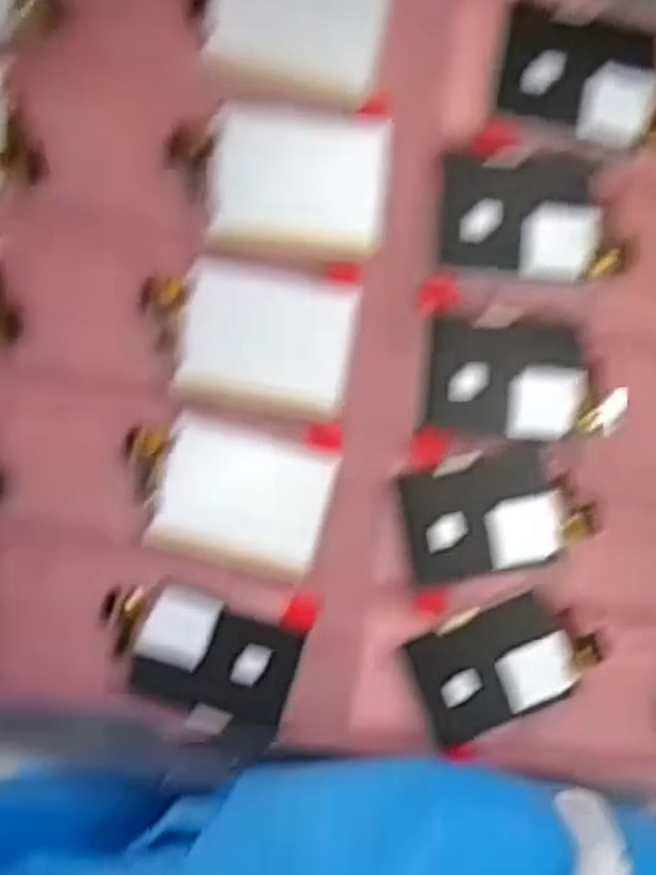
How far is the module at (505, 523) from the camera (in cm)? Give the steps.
Endpoints: (404, 546), (589, 510)
Physical size ≈ 5.5 cm
Size in pixels = √((589 - 404)² + (546 - 510)²) = 188 px
Focal length ≈ 920 px
Depth = focal length · physical size / size in pixels = 920 · 5.5 / 188 = 26.9 cm
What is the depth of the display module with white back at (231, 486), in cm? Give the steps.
Endpoints: (163, 476), (324, 518)
Physical size ≈ 4.8 cm
Size in pixels = √((324 - 163)² + (518 - 476)²) = 166 px
Depth = focal length · physical size / size in pixels = 920 · 4.8 / 166 = 26.6 cm
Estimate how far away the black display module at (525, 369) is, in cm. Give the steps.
Endpoints: (422, 392), (607, 393)
Physical size ≈ 5.3 cm
Size in pixels = √((607 - 422)² + (393 - 392)²) = 185 px
Depth = focal length · physical size / size in pixels = 920 · 5.3 / 185 = 26.4 cm
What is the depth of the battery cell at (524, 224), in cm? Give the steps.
Endpoints: (438, 216), (604, 216)
Physical size ≈ 4.7 cm
Size in pixels = 604 - 438 = 166 px
Depth = focal length · physical size / size in pixels = 920 · 4.7 / 166 = 26.0 cm
